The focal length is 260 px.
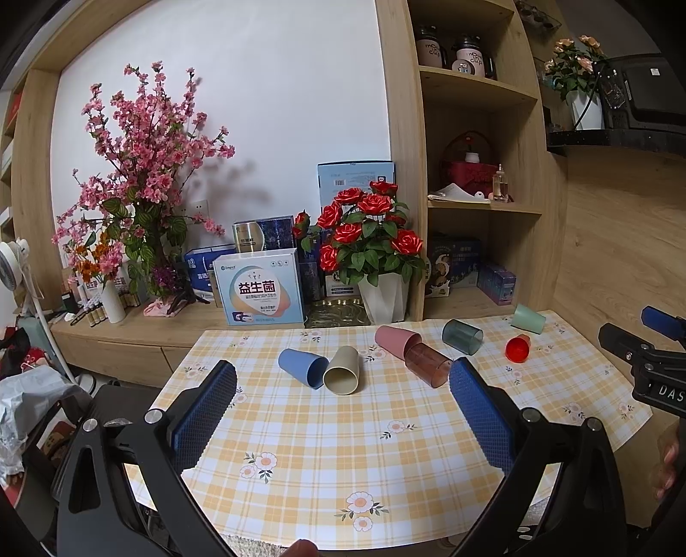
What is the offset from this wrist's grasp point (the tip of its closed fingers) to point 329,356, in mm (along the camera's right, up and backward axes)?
(-31, -144, -509)

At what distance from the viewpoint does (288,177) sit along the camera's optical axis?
3.111ft

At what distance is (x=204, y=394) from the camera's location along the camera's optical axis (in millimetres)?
83

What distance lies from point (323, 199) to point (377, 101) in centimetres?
45.1

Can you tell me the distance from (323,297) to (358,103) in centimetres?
77.2

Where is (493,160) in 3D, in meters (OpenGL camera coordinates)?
(0.595, 0.488, -0.823)

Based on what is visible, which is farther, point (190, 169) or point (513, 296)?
point (190, 169)

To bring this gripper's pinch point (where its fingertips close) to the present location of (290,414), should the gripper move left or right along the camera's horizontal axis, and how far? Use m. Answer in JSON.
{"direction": "left", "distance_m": 0.100}

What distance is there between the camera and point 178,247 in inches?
39.70

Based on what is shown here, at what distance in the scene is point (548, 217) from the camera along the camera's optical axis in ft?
2.066

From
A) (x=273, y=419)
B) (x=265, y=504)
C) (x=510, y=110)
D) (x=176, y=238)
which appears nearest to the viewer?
(x=265, y=504)

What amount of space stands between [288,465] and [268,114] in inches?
43.33

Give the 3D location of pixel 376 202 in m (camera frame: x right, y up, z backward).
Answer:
(0.080, 0.190, -0.581)

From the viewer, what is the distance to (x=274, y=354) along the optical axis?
0.653 metres

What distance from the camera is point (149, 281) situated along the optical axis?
35.72 inches

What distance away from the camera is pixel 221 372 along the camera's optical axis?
98 millimetres

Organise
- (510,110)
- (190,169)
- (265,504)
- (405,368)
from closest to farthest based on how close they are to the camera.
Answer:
(265,504) < (405,368) < (510,110) < (190,169)

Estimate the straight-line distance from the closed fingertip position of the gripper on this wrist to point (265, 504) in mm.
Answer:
351

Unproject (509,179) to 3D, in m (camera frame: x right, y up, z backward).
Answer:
(0.616, 0.386, -0.766)

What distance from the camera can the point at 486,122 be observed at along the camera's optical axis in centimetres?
79.6

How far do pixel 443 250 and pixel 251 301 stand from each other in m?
0.686

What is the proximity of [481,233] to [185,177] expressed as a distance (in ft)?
4.254

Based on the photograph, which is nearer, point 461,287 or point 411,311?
point 411,311

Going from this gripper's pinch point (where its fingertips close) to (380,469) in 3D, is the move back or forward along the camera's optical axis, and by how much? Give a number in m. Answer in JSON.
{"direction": "forward", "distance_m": 0.212}

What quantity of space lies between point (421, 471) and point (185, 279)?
42.77 inches

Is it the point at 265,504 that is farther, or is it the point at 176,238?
the point at 176,238

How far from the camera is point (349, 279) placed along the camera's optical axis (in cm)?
70.2
